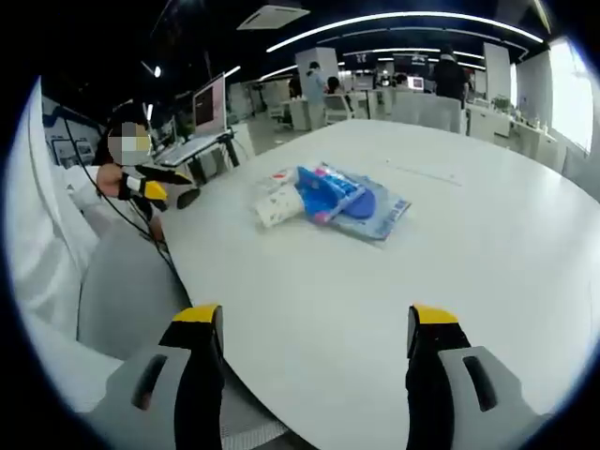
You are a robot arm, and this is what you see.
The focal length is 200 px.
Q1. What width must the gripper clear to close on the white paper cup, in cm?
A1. About 5.3 centimeters.

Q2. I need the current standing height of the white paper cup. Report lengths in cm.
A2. It's 6.3 centimeters tall.

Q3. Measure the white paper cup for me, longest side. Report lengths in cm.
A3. That's around 8.3 centimeters.

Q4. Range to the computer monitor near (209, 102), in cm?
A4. Estimated at 65.0 centimeters.

